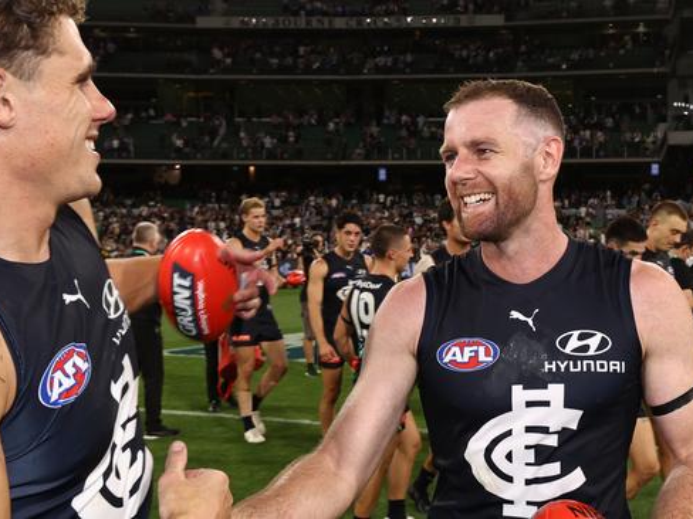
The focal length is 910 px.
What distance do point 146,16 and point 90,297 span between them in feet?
147

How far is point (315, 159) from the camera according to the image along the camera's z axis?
42.1m

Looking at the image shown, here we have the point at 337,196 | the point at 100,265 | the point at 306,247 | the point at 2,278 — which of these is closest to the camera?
the point at 2,278

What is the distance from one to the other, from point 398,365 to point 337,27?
143 feet

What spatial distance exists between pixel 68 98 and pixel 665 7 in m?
45.0

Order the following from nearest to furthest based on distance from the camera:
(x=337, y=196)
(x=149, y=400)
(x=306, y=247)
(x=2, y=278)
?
(x=2, y=278), (x=149, y=400), (x=306, y=247), (x=337, y=196)

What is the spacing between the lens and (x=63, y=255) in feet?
7.87

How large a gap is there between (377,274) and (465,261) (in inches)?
165

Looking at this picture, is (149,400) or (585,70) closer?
(149,400)

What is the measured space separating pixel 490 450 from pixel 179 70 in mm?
43085

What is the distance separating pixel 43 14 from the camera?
2047 mm

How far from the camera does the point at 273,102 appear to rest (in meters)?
47.4

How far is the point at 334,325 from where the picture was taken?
28.8 feet

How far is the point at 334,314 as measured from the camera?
8784 millimetres

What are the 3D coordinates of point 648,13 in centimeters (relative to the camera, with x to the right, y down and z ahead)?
(1391, -1138, 4275)

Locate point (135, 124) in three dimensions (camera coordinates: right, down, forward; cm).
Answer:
(-1008, -648, 4324)

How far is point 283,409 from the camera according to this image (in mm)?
10440

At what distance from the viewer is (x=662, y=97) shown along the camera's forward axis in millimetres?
45347

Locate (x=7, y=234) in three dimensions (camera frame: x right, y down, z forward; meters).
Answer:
(-0.81, -0.06, 2.14)

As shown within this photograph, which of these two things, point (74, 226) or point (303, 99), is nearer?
point (74, 226)

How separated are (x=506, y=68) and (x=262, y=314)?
37.6 meters

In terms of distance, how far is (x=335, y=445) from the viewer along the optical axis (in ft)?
9.78

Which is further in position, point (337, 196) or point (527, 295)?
point (337, 196)
